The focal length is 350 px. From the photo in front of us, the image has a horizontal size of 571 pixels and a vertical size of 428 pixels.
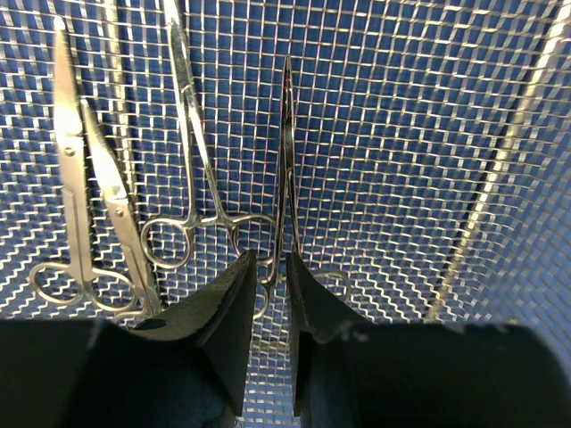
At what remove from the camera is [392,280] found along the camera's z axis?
179 millimetres

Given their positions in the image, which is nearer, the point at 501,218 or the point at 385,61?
the point at 385,61

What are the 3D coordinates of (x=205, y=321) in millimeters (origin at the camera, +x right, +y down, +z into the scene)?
(-17, 22, 76)

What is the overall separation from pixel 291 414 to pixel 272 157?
18.7 centimetres

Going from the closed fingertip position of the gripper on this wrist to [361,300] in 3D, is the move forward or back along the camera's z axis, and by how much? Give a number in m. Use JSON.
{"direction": "forward", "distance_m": 0.037}

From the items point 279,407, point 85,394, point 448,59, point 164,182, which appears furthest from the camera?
point 279,407

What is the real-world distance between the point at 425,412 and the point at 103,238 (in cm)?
16.7

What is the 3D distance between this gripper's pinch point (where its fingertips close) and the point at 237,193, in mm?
32

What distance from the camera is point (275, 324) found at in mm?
194

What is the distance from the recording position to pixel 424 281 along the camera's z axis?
179 mm

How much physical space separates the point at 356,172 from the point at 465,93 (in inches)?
1.97

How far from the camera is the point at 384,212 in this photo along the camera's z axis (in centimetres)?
15.8

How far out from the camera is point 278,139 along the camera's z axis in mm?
140

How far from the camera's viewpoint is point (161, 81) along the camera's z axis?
0.129m

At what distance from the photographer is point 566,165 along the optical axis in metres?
0.144

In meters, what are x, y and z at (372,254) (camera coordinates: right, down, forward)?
(0.043, 0.018, 0.170)

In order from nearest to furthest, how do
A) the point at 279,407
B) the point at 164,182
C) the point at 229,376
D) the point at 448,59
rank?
the point at 229,376 < the point at 448,59 < the point at 164,182 < the point at 279,407

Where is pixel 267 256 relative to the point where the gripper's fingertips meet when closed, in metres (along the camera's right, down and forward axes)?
(-0.003, 0.001, 0.021)

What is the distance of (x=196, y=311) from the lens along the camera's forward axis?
83 mm

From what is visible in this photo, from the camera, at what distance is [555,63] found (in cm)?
12.6

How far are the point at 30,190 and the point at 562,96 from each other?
0.720 feet

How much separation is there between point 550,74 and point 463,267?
9.1 cm

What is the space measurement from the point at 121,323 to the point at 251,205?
4.14 inches

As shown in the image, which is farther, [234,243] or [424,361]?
[234,243]

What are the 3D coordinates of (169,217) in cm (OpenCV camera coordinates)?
(-5.1, 0.0, 15.7)

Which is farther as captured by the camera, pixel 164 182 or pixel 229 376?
pixel 164 182

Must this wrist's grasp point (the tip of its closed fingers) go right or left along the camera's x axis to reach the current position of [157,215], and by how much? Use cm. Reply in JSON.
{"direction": "left", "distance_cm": 5.2}
